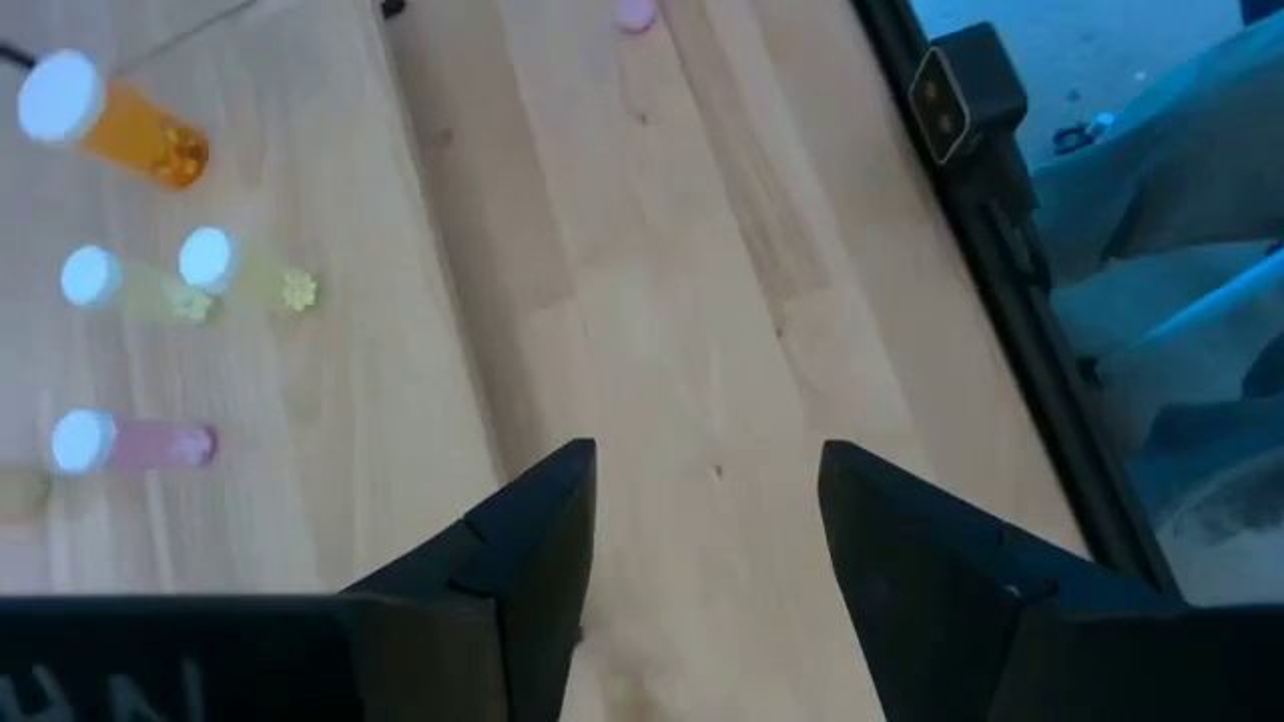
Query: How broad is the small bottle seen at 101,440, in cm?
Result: 2.4
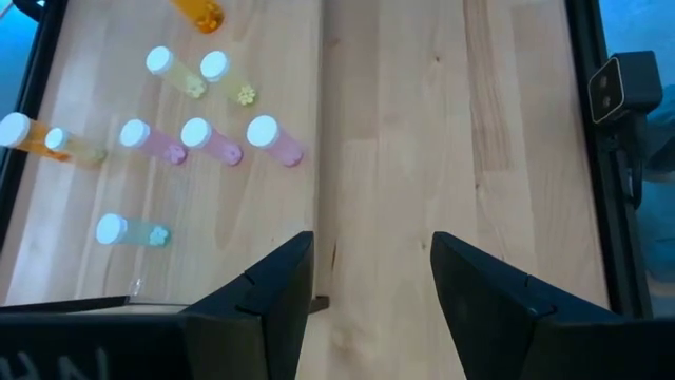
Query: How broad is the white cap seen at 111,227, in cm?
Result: 2.7
